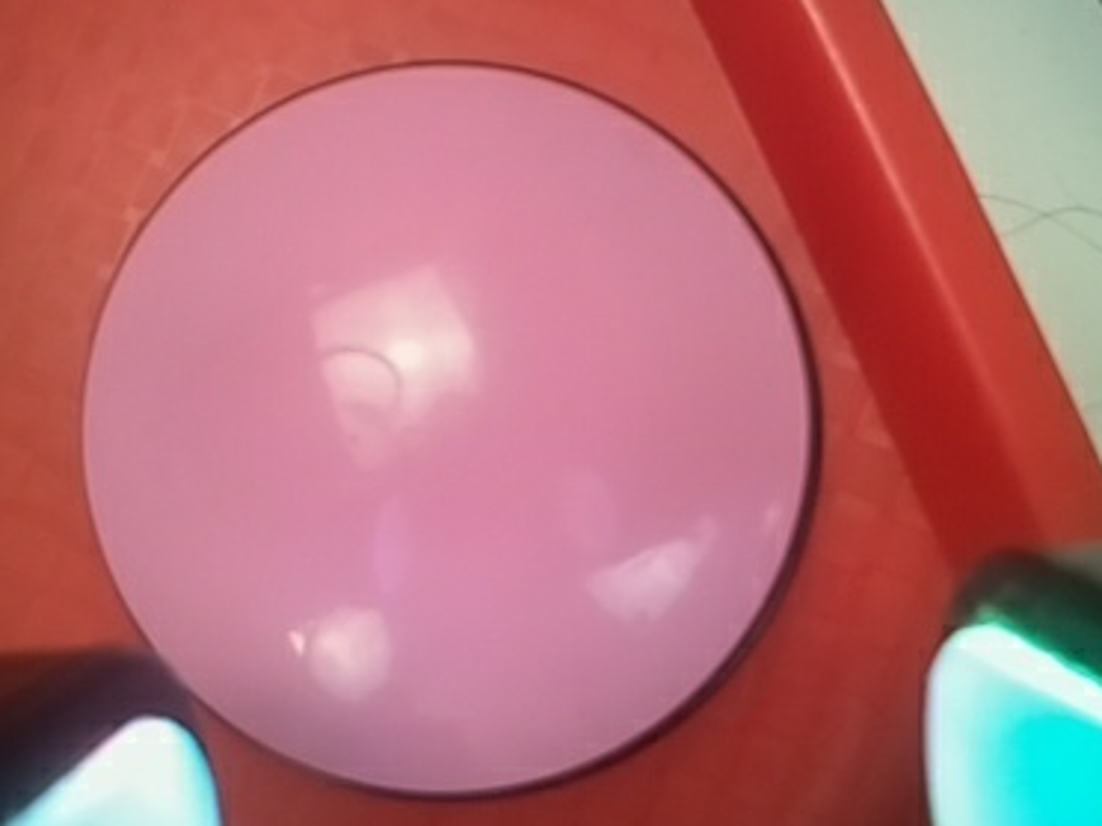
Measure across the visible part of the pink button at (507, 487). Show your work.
Actual size ~ 7.0 cm
Opposite edges: (191, 172), (705, 685)
Apparent size = sqrt((705 - 191)**2 + (685 - 172)**2) = 726 px
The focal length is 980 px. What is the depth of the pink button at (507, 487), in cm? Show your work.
Depth = focal length * actual size / apparent size = 980 * 7.0 / 726 = 9.4 cm
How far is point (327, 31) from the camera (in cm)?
13.3
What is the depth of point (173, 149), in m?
0.13
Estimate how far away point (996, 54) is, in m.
0.14
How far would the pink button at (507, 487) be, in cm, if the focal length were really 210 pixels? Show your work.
Depth = focal length * actual size / apparent size = 210 * 7.0 / 726 = 2.0 cm
